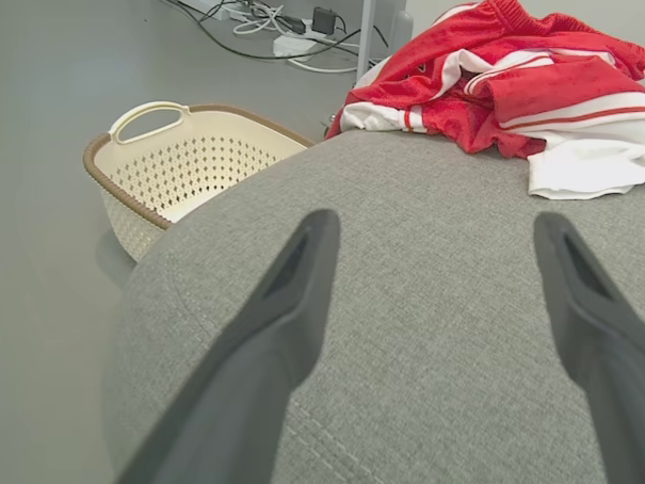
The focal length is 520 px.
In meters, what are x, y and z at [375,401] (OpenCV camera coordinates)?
(0.022, 0.065, 0.219)

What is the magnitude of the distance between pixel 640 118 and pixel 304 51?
1.36 meters

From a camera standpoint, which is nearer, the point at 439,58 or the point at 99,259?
the point at 439,58

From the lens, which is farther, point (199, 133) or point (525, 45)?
point (199, 133)

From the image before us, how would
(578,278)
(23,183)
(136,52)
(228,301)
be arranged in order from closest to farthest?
(578,278) → (228,301) → (23,183) → (136,52)

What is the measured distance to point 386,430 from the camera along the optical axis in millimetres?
211

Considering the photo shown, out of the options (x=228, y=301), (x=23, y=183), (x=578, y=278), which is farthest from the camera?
(x=23, y=183)

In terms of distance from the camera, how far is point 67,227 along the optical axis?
3.043 feet

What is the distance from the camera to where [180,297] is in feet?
0.87

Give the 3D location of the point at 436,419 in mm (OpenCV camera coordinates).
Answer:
(46, 71, 211)

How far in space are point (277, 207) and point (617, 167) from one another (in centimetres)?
21.2

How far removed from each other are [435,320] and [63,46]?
1.46 m

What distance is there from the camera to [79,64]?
1.38m

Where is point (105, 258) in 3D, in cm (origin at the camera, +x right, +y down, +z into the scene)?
(-30.8, 2.1, 86.3)

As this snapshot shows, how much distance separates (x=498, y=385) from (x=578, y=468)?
0.04 metres

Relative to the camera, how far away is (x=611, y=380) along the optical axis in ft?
0.21

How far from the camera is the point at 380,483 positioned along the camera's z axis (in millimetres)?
199

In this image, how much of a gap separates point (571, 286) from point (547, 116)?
0.27 metres

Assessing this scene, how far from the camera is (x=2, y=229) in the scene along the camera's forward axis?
914 mm

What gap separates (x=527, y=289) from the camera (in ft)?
0.81

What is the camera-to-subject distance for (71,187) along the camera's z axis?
3.310 feet

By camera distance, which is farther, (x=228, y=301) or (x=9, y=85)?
(x=9, y=85)

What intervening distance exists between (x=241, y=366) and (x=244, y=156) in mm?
788
